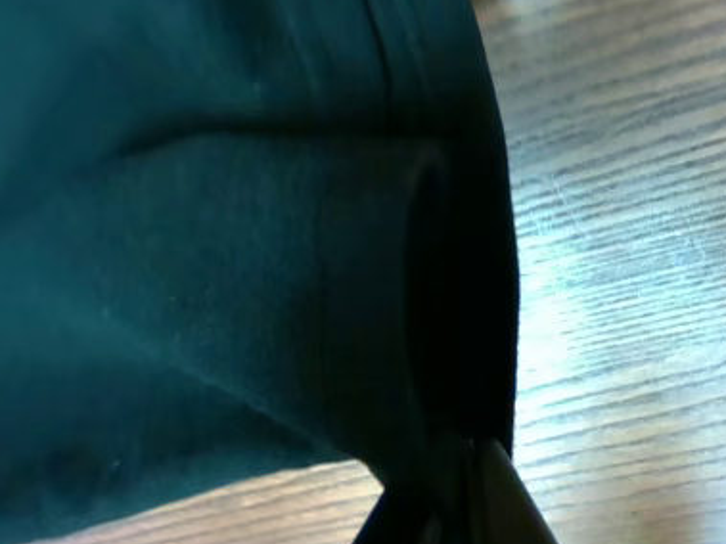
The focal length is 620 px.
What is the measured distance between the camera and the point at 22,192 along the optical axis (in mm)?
229

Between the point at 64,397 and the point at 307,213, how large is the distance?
0.513 feet

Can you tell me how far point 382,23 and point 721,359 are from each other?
15.6cm

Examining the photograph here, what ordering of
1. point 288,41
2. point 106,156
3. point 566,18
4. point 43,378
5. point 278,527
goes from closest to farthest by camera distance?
point 566,18
point 288,41
point 106,156
point 43,378
point 278,527

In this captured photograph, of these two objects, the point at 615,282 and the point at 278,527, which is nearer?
the point at 615,282

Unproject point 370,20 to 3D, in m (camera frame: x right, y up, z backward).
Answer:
(0.002, 0.068, -0.167)

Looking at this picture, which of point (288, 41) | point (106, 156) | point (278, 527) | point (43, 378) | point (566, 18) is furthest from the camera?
point (278, 527)

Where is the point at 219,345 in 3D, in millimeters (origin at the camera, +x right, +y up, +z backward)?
(-47, -24, -219)

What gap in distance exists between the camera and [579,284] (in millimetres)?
197

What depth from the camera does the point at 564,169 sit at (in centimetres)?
17.6

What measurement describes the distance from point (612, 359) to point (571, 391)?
0.069 ft

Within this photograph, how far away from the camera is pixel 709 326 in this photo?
0.19 metres

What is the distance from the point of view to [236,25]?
0.18 m

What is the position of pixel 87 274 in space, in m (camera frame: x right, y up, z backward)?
(-0.093, -0.001, -0.228)

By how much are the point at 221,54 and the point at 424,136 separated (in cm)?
6.2

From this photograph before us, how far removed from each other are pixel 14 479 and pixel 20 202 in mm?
151

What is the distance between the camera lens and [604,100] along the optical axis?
0.531ft

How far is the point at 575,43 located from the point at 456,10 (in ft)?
0.11

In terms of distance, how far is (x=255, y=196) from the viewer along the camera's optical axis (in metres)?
0.20

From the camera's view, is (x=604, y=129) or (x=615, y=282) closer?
(x=604, y=129)

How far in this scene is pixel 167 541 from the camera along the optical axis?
348mm

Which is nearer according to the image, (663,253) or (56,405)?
(663,253)

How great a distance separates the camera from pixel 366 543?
64mm
